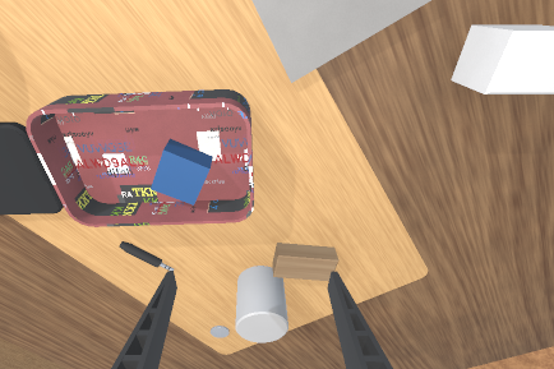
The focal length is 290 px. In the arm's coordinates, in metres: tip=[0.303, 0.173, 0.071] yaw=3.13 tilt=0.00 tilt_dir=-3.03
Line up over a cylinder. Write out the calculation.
Cylinder: pixel (261, 305)
Where the gripper would land: (252, 205)
Offset right in the image ≈ 0.007 m
Offset up in the image ≈ -0.088 m
Image right, in the arm's axes = (cos(yaw), sin(yaw)) = (cos(3.13), sin(3.13)) = (-1.000, 0.012)
Image up, in the arm's axes = (-sin(yaw), cos(yaw)) = (-0.012, -1.000)
Move = offset right · image right + offset up · image up = 0.007 · (-1.000, 0.012) + (-0.088) · (-0.012, -1.000) = (-0.006, 0.088) m
Target = tip + move = (0.303, 0.173) + (-0.006, 0.088) = (0.297, 0.261) m
Length of the move = √((-0.006)² + 0.088²) = 0.088 m
Lined up before the move (within 0.02 m)? 0.088 ≥ 0.02, so no
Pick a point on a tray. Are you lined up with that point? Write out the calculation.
Tray: pixel (130, 147)
Where the gripper would land: (252, 205)
Offset right in the image ≈ -0.082 m
Offset up in the image ≈ 0.030 m
Image right, in the arm's axes = (cos(yaw), sin(yaw)) = (cos(3.13), sin(3.13)) = (-1.000, 0.012)
Image up, in the arm's axes = (-sin(yaw), cos(yaw)) = (-0.012, -1.000)
Move = offset right · image right + offset up · image up = -0.082 · (-1.000, 0.012) + 0.030 · (-0.012, -1.000) = (0.082, -0.031) m
Target = tip + move = (0.303, 0.173) + (0.082, -0.031) = (0.385, 0.142) m
Length of the move = √(0.082² + (-0.031)²) = 0.088 m
Lined up (within 0.02 m)? 0.088 ≥ 0.02, so no
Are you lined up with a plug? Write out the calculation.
Plug: pixel (143, 256)
Where the gripper would land: (252, 205)
Offset right in the image ≈ -0.094 m
Offset up in the image ≈ -0.069 m
Image right, in the arm's axes = (cos(yaw), sin(yaw)) = (cos(3.13), sin(3.13)) = (-1.000, 0.012)
Image up, in the arm's axes = (-sin(yaw), cos(yaw)) = (-0.012, -1.000)
Move = offset right · image right + offset up · image up = -0.094 · (-1.000, 0.012) + (-0.069) · (-0.012, -1.000) = (0.095, 0.068) m
Target = tip + move = (0.303, 0.173) + (0.095, 0.068) = (0.398, 0.241) m
Length of the move = √(0.095² + 0.068²) = 0.117 m
Lined up (within 0.02 m)? 0.117 ≥ 0.02, so no
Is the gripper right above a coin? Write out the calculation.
Coin: pixel (220, 331)
Where the gripper would land: (252, 205)
Offset right in the image ≈ -0.036 m
Offset up in the image ≈ -0.194 m
Image right, in the arm's axes = (cos(yaw), sin(yaw)) = (cos(3.13), sin(3.13)) = (-1.000, 0.012)
Image up, in the arm's axes = (-sin(yaw), cos(yaw)) = (-0.012, -1.000)
Move = offset right · image right + offset up · image up = -0.036 · (-1.000, 0.012) + (-0.194) · (-0.012, -1.000) = (0.038, 0.194) m
Target = tip + move = (0.303, 0.173) + (0.038, 0.194) = (0.341, 0.367) m
Length of the move = √(0.038² + 0.194²) = 0.198 m
Lined up (within 0.02 m)? 0.198 ≥ 0.02, so no
